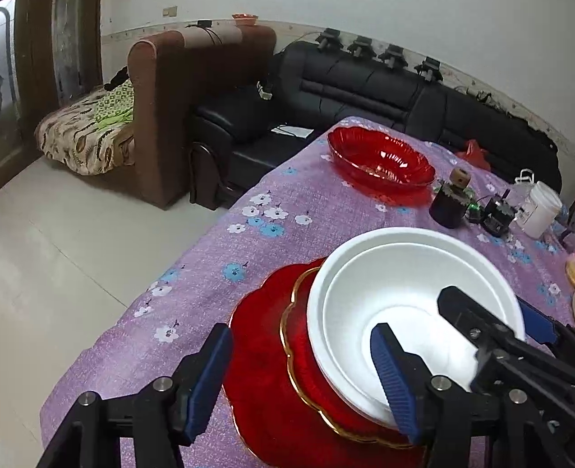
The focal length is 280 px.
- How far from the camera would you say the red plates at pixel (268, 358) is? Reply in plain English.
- Measured from the camera, the red plates at pixel (268, 358) is 21.4cm away.
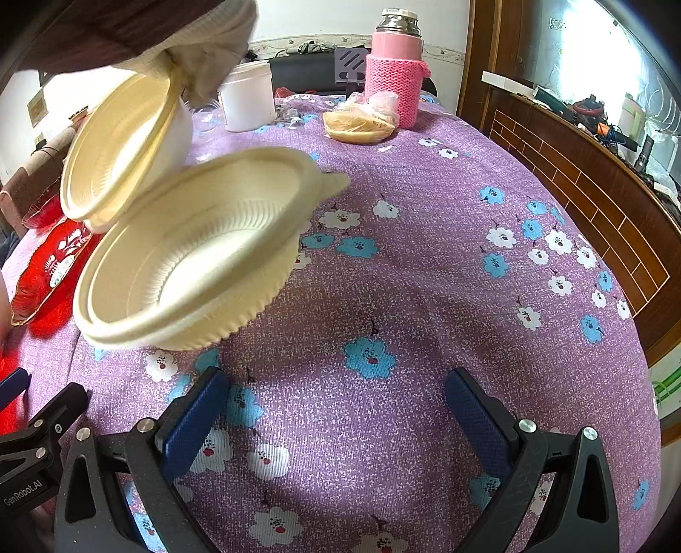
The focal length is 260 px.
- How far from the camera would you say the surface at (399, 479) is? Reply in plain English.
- Measured from the camera, the surface at (399, 479) is 8.4cm away.
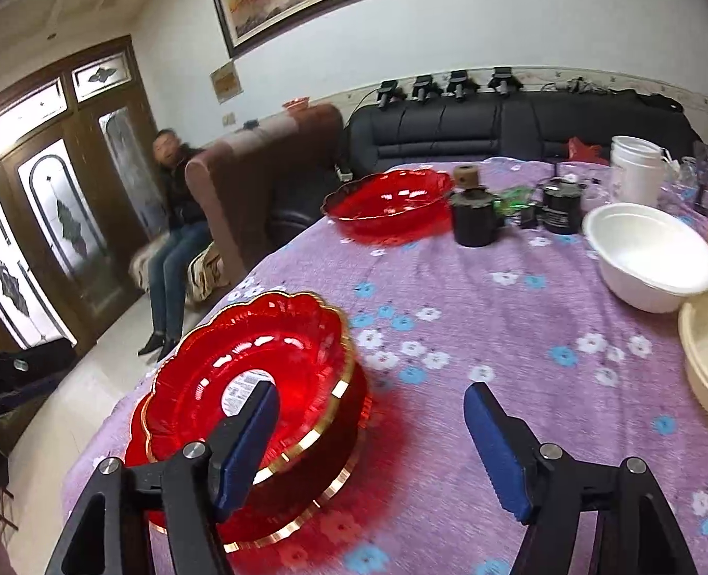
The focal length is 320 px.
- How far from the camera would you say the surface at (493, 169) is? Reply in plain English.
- Measured from the camera, the surface at (493, 169) is 54.5cm away.
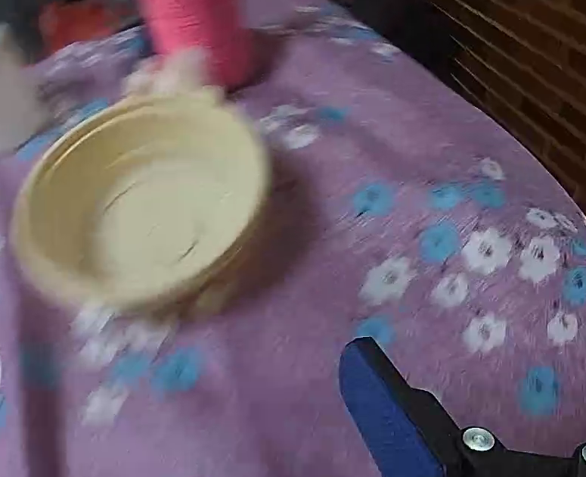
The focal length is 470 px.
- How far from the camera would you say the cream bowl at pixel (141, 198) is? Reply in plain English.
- Measured from the camera, the cream bowl at pixel (141, 198) is 28.6cm away.
